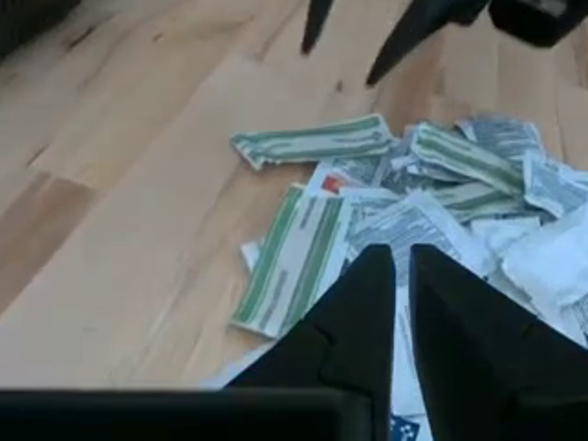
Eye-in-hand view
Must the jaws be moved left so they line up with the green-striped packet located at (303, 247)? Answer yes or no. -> Yes
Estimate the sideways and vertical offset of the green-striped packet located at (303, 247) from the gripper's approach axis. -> The gripper should go 1.2 inches to the left and 2.4 inches down.
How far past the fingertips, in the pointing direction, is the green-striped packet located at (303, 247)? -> About 5.0 inches along the axis.
